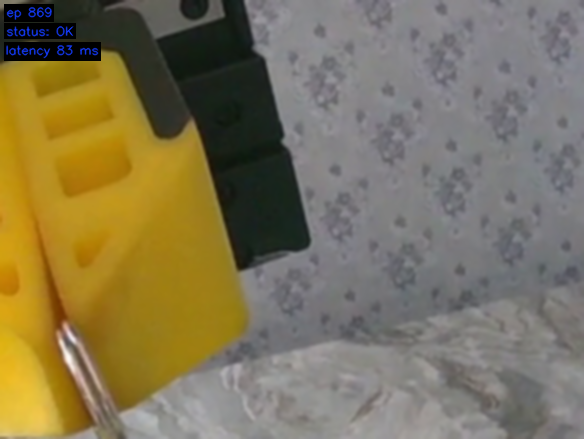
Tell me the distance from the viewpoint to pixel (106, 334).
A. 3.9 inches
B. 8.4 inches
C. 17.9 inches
A
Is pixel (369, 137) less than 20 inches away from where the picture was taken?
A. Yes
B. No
B
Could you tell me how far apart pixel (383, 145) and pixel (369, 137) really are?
0.7 inches
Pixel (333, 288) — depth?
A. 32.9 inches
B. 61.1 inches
A
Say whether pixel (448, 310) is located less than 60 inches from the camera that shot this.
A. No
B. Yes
B
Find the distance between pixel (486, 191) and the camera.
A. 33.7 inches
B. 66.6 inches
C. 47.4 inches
A
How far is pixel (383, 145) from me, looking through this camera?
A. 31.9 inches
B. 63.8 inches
A
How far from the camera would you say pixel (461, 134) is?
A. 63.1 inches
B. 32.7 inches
B
